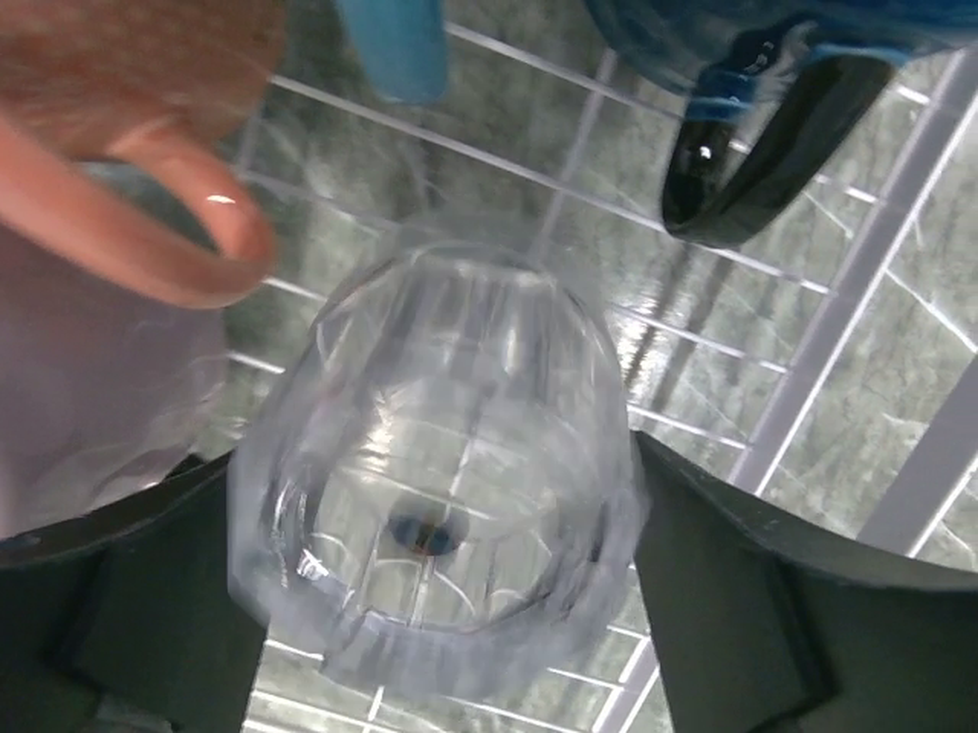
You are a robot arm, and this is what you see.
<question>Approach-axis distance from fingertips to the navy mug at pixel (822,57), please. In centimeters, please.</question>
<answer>1.1 centimeters from the fingertips.</answer>
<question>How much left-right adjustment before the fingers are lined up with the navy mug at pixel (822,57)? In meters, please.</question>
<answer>I'd say 0.055 meters right.</answer>
